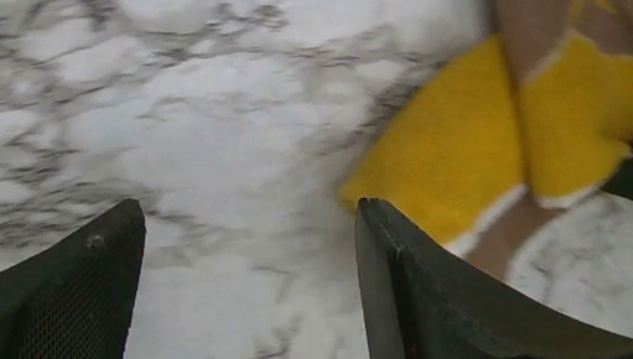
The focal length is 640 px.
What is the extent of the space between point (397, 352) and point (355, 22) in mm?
191

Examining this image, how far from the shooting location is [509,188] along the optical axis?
268 millimetres

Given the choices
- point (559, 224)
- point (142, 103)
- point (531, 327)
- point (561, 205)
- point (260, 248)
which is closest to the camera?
point (531, 327)

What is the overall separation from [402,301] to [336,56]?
0.593 feet

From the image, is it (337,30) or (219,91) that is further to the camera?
(337,30)

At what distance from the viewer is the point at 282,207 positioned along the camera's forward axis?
258mm

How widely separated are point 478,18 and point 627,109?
7.6 cm

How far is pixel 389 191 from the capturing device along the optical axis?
241 mm

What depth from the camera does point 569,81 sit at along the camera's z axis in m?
0.270

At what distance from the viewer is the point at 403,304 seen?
0.331 ft

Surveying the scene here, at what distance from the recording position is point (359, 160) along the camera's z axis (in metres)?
0.273

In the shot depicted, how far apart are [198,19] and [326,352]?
145 millimetres

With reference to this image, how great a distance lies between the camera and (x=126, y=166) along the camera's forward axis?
0.762ft

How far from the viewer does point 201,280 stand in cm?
24.5

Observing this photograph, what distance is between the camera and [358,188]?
25.0cm

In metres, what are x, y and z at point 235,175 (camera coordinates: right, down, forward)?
(-0.032, -0.002, 0.250)

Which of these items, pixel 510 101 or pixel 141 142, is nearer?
pixel 141 142

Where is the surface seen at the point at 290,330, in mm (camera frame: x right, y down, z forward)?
(-11, 61, 261)

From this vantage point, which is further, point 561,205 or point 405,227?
point 561,205

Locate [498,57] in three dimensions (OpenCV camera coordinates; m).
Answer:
(0.078, -0.053, 0.275)

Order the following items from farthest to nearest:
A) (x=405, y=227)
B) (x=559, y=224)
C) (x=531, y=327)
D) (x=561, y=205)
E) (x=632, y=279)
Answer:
(x=632, y=279)
(x=559, y=224)
(x=561, y=205)
(x=405, y=227)
(x=531, y=327)

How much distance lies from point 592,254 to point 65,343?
294 mm

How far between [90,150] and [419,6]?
156mm
